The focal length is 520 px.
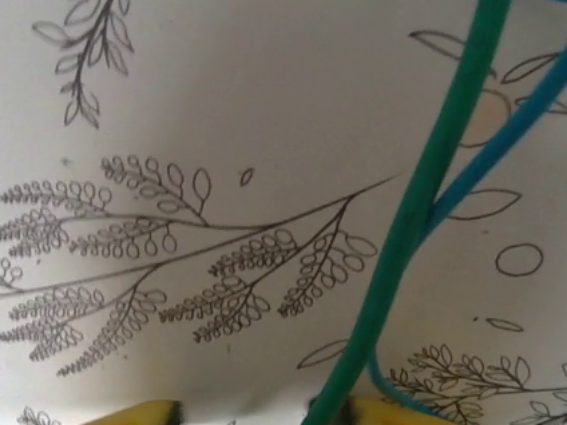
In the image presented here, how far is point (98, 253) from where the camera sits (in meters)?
0.08

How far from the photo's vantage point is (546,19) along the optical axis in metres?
0.06

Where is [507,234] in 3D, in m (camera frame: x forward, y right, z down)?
(0.076, 0.032, 0.003)

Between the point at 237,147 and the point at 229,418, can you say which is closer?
the point at 237,147

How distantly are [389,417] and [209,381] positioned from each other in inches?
1.24

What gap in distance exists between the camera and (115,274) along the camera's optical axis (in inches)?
3.29

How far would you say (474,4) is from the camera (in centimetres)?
6.4

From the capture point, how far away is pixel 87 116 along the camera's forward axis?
0.240ft

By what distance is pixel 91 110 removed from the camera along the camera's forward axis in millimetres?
73

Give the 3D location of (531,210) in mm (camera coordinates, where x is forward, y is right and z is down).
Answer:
(74, 34, 0)

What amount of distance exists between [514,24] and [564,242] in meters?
0.03

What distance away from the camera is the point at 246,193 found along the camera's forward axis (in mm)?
76

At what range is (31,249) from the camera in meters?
0.08

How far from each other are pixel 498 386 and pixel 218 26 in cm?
7.1

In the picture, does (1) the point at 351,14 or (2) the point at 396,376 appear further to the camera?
(2) the point at 396,376

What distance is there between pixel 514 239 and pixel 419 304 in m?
0.02
